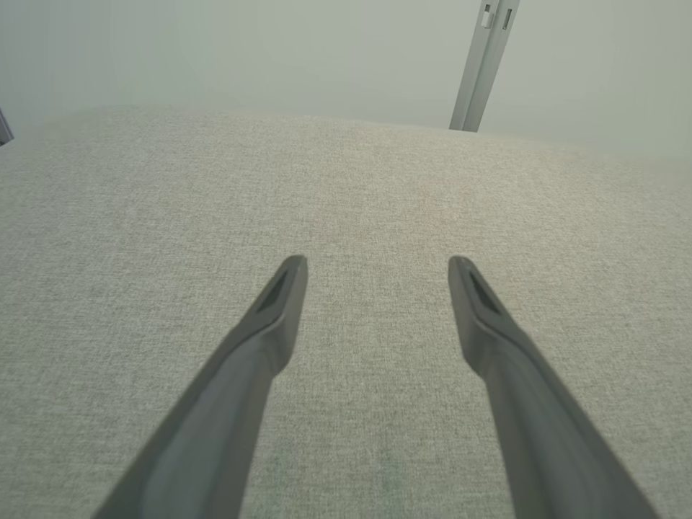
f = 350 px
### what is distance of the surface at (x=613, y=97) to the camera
It's about 0.619 m away.

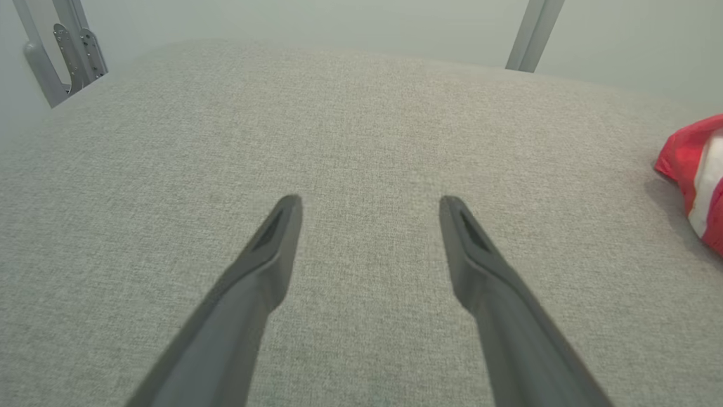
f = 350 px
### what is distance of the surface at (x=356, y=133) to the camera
It's about 0.271 m away.

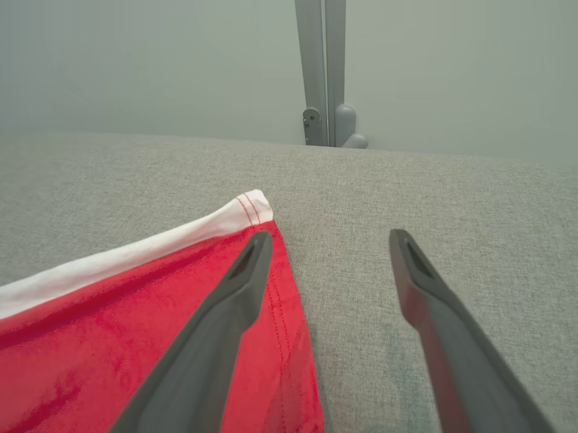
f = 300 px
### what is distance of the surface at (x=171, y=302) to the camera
It's about 0.193 m away.

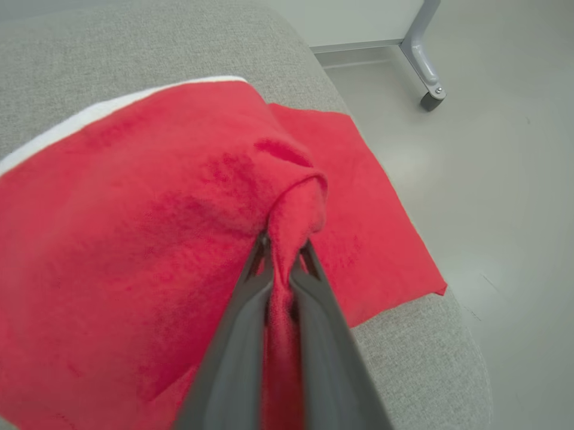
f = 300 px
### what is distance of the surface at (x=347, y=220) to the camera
It's about 0.203 m away.

